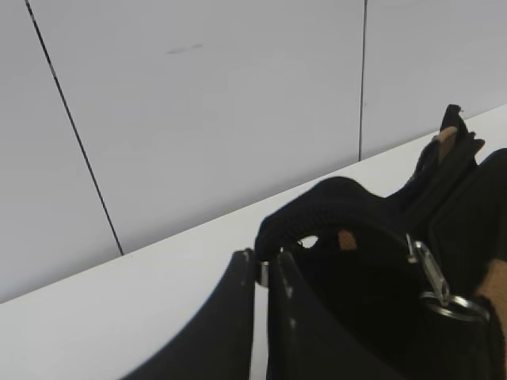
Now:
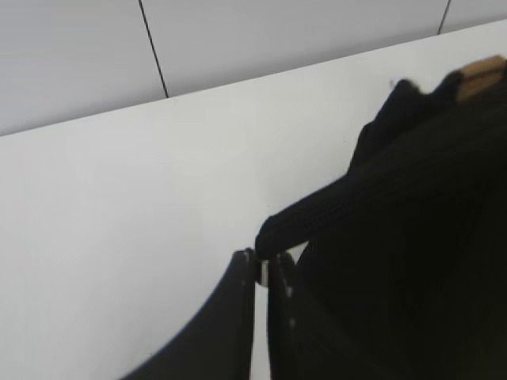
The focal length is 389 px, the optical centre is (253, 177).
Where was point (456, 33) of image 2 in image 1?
[374, 158]
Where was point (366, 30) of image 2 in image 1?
[297, 167]
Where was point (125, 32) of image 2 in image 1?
[77, 203]
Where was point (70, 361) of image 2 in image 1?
out of view
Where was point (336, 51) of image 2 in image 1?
[275, 187]
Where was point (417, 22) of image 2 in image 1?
[339, 154]
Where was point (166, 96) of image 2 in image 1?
[121, 254]
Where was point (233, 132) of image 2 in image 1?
[188, 278]
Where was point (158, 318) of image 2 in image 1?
out of view
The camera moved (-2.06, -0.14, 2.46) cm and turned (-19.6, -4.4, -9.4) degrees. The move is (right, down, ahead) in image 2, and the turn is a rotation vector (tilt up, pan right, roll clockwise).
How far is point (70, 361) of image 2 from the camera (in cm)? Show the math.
Match in image 1: out of view, so can't triangulate
Depth ≈ 28.2 cm
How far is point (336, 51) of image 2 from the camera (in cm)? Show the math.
Match in image 1: (275, 187)
Lens distortion: small
Without the rotation = (275, 187) rotated by (19.6, 4.4, 9.4) degrees = (317, 56)
Shift in x = 317 - 336 = -19 px
Pixels from centre = 317 - 253 = 64 px
Depth = (focal length × move right - pixels from centre × move ahead) / shift = (389 × (-2.06) - 64 × 2.46) / (-19) = (-801.34 - 157.44) / (-19) = -958.78 / (-19) = 50.5 cm
